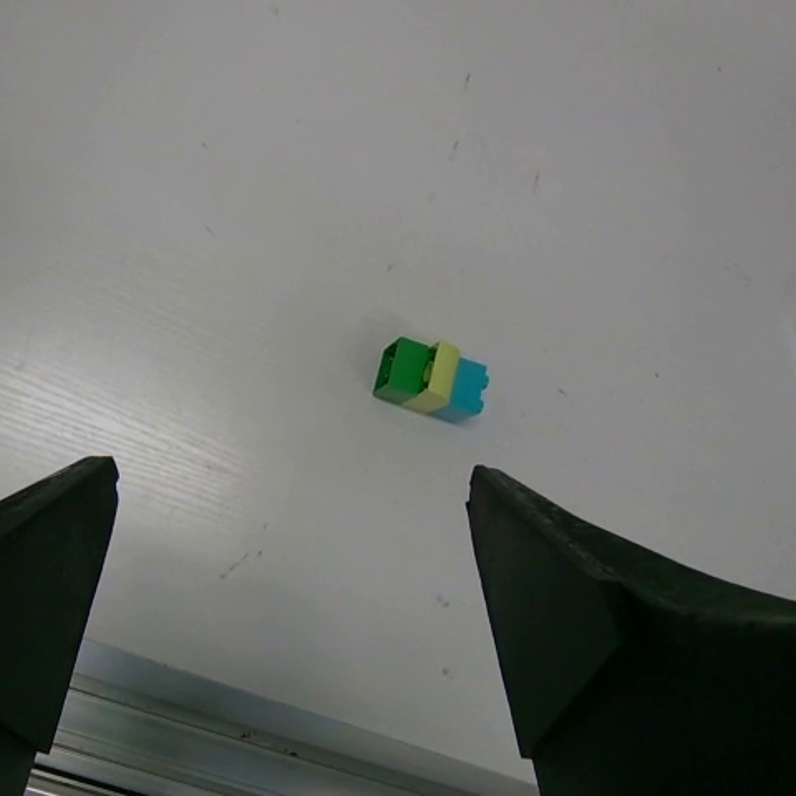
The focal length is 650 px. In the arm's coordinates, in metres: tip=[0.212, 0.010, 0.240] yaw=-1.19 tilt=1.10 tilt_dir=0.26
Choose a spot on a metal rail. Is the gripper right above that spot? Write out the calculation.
Metal rail: pixel (284, 730)
Where the gripper would land: (211, 511)
Error right in the picture ≈ 0.045 m
Error up in the picture ≈ -0.121 m
Picture right, in the arm's axes = (cos(yaw), sin(yaw)) = (cos(-1.19), sin(-1.19)) = (0.372, -0.928)
Picture up, in the arm's axes = (-sin(yaw), cos(yaw)) = (0.928, 0.372)
Move = error right × picture right + error up × picture up = 0.045 × (0.372, -0.928) + (-0.121) × (0.928, 0.372) = (-0.096, -0.087) m
Goal = tip + move = (0.212, 0.010) + (-0.096, -0.087) = (0.116, -0.077) m
Distance to move = √((-0.096)² + (-0.087)²) = 0.130 m
Lined up (within 0.02 m)? 0.130 ≥ 0.02, so no
